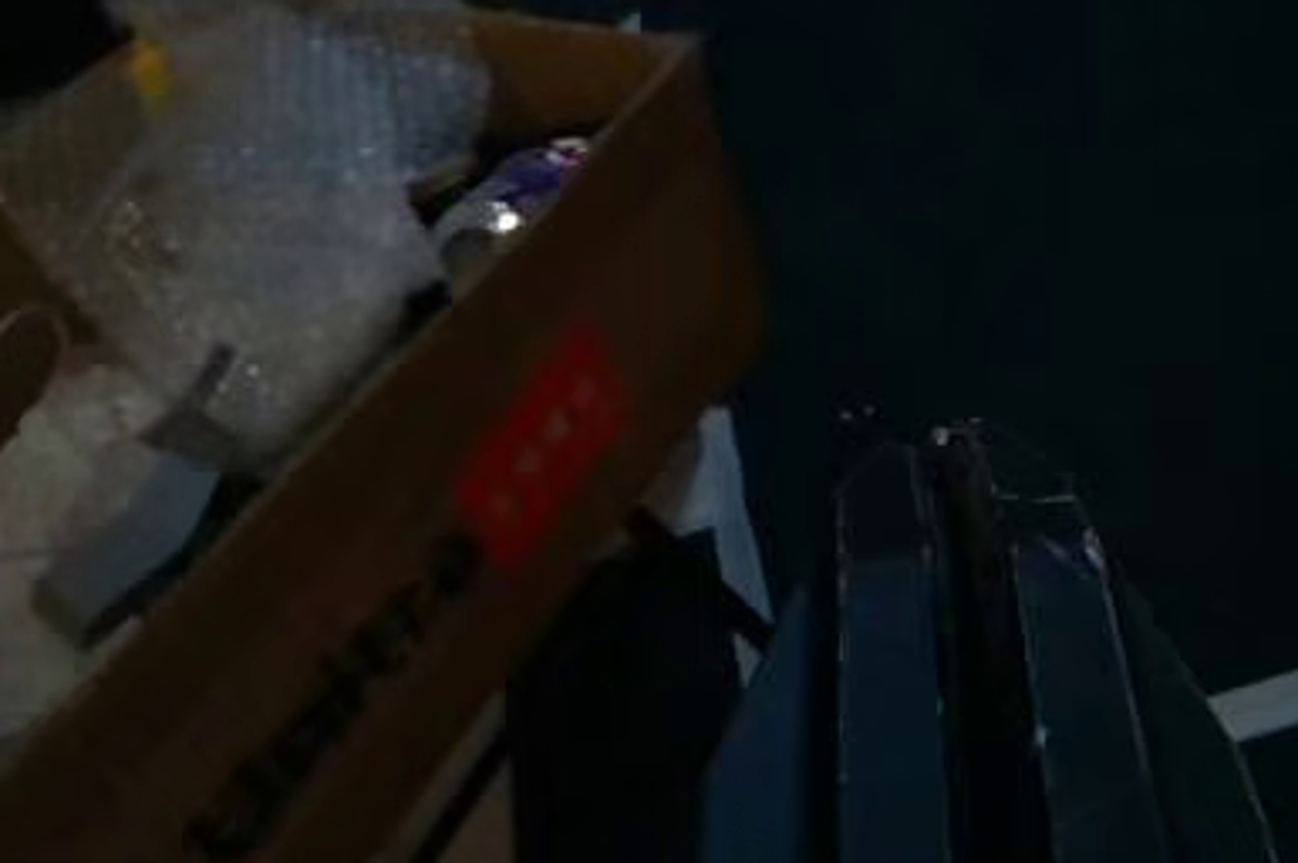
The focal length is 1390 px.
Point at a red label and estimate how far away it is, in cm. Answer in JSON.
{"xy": [517, 480], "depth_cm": 54.6}
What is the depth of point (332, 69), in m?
0.617
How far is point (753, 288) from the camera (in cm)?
67.4
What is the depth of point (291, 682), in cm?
46.6
